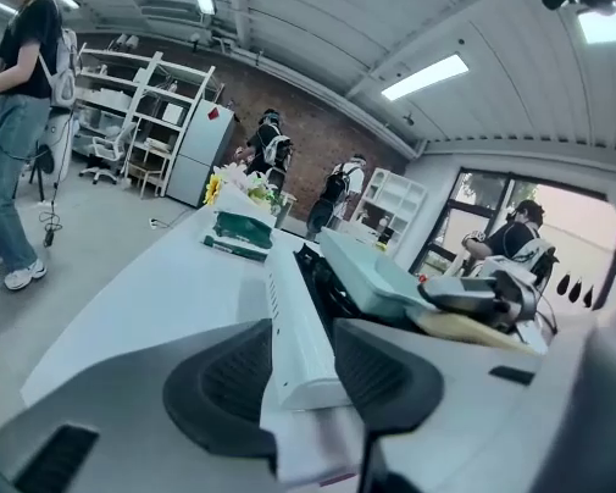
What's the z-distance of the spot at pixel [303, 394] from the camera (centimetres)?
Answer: About 13.0 centimetres
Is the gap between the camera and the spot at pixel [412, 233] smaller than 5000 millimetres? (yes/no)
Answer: Yes
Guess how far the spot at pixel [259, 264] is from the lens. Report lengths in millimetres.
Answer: About 408 millimetres
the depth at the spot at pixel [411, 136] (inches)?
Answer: About 123.6 inches
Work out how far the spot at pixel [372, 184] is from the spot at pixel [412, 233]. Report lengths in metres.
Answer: About 1.175 metres
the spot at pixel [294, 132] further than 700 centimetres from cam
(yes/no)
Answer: No
